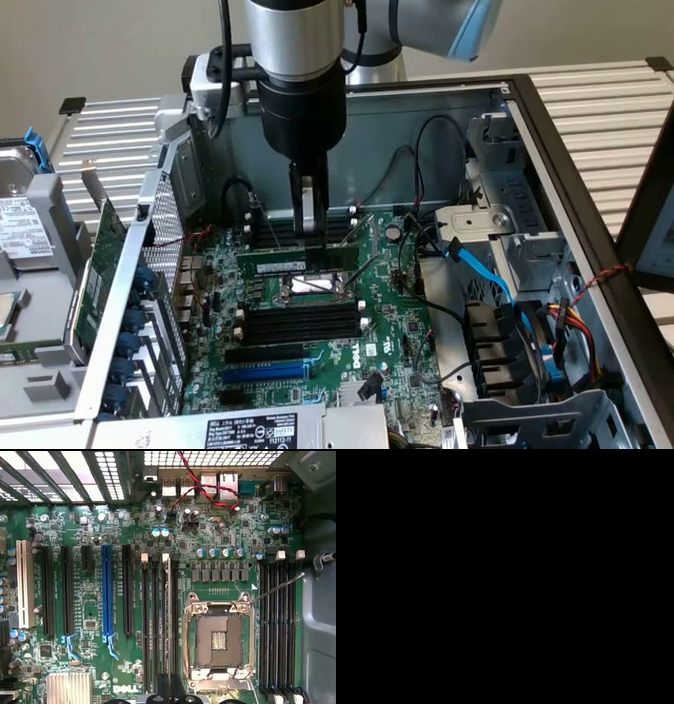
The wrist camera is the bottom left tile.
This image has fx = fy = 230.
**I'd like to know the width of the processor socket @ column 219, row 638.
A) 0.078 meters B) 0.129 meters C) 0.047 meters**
A

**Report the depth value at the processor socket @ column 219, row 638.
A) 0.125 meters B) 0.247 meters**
B

